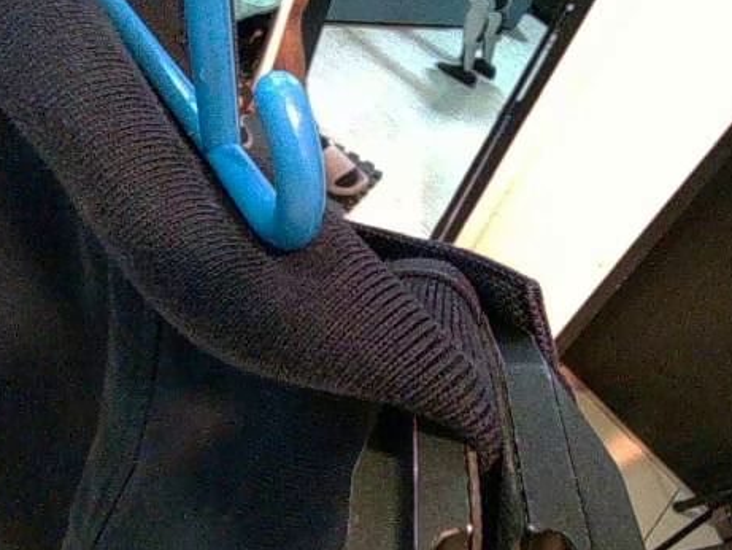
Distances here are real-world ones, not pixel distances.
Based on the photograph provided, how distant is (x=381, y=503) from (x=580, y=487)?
2.0cm

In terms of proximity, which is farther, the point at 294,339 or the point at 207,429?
the point at 207,429

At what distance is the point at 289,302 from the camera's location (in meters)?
0.068

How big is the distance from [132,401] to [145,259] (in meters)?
0.048

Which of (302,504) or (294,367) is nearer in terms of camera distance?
(294,367)

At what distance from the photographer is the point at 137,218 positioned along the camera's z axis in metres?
0.068

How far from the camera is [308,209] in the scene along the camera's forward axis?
2.75 inches

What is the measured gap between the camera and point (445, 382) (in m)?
0.068

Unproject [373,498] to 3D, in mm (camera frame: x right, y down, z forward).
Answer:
(1, 22, 66)

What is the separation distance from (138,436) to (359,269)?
0.059 metres

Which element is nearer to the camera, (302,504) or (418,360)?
(418,360)

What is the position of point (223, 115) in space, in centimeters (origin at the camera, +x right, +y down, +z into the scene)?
(-1.6, -1.8, 7.4)

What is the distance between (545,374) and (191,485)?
0.209 ft

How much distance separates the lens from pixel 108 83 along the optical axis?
0.073 metres

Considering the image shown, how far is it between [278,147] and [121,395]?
60mm

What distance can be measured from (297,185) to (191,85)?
24 millimetres

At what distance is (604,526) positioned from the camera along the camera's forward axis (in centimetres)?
6.3

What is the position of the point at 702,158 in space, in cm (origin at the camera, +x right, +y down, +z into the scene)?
(53.2, -18.4, 96.8)

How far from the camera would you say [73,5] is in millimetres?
77

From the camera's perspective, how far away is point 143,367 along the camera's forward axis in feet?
0.345

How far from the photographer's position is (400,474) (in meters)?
0.067
